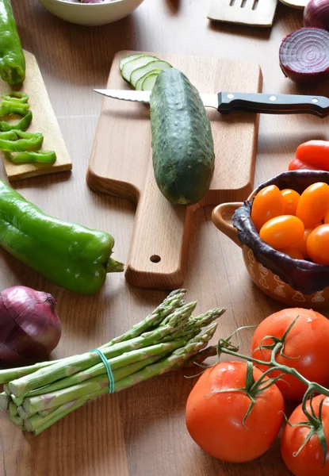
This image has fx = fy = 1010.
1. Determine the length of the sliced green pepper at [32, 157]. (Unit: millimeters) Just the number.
54
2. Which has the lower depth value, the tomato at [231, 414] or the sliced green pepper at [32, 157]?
tomato
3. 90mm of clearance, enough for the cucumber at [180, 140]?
Yes
